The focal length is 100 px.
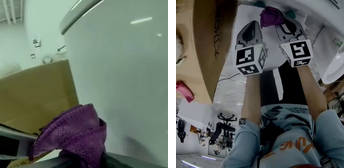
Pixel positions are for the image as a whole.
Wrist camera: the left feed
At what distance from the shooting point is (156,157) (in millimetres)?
77

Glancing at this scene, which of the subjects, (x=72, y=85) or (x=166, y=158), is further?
(x=72, y=85)

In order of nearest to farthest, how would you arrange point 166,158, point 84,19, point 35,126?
point 166,158, point 84,19, point 35,126

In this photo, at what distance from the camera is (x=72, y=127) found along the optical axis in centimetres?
8.8

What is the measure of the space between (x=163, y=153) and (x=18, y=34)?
4.130m

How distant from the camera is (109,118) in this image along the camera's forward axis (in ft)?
0.472

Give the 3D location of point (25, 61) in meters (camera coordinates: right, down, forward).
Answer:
(-2.002, -0.808, 3.179)

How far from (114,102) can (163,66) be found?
7.6 cm

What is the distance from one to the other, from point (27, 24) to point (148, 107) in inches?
118.46

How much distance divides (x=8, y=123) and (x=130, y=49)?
0.353m

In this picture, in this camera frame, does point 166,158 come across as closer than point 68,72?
Yes

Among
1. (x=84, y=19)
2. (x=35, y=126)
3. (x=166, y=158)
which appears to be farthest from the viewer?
(x=35, y=126)

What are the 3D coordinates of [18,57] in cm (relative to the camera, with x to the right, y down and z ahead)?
(-219.3, -94.2, 306.5)

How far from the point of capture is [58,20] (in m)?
0.735

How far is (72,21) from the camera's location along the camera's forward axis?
14.9 cm

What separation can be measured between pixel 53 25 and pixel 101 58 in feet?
3.062

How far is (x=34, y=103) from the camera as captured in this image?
29.5cm

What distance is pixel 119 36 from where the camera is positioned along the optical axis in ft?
0.290

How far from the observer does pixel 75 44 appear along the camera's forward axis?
0.548 ft

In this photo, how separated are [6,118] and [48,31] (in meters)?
1.029

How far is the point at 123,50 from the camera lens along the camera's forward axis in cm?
9.0

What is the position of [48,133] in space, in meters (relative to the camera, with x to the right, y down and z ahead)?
(-0.038, 0.048, 0.089)

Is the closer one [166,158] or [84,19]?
[166,158]
